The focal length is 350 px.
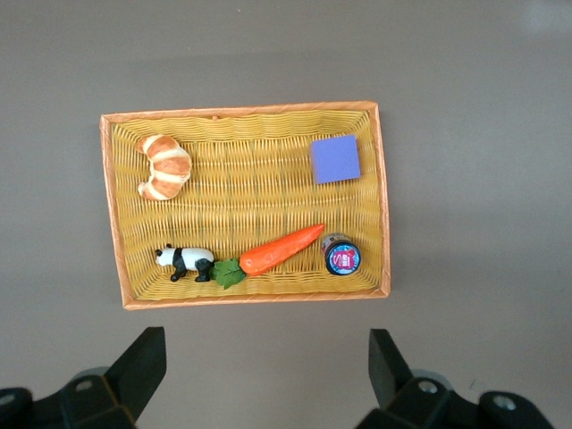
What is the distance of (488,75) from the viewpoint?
543 millimetres

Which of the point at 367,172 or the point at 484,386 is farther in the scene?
the point at 484,386

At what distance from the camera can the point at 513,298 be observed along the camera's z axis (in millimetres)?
571

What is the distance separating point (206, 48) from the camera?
53.7 centimetres

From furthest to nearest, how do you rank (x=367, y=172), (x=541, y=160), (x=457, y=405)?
(x=541, y=160)
(x=367, y=172)
(x=457, y=405)

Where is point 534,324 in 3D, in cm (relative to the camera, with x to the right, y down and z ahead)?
(41.2, 17.8, 57.4)

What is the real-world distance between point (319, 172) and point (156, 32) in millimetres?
339

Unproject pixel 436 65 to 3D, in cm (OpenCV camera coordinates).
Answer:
(23.2, -24.0, 54.1)

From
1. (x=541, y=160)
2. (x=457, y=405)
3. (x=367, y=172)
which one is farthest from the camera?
(x=541, y=160)

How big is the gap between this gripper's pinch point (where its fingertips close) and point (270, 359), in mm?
447

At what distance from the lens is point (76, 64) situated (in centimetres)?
53.7

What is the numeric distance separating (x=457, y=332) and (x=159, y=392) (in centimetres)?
50.9

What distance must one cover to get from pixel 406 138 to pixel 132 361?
52.3 cm

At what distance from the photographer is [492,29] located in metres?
0.54

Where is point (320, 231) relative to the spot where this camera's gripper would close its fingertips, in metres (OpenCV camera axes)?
(0.059, -0.043, 0.372)

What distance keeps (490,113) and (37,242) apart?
2.488 ft

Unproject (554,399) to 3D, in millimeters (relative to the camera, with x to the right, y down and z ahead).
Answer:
(450, 308, 583)

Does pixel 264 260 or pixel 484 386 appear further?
pixel 484 386

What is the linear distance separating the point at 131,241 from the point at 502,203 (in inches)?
23.16

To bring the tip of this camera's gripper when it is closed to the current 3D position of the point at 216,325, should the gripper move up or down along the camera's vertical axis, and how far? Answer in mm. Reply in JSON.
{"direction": "down", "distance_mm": 115}

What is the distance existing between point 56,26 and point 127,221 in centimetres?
32.5

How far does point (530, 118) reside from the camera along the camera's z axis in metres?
0.55

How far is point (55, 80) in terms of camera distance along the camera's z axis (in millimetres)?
539

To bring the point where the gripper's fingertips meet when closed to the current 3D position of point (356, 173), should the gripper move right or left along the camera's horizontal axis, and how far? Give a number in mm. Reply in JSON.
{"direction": "right", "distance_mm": 104}

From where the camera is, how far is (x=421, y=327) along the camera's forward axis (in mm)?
573

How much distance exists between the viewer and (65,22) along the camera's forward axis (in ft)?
1.75
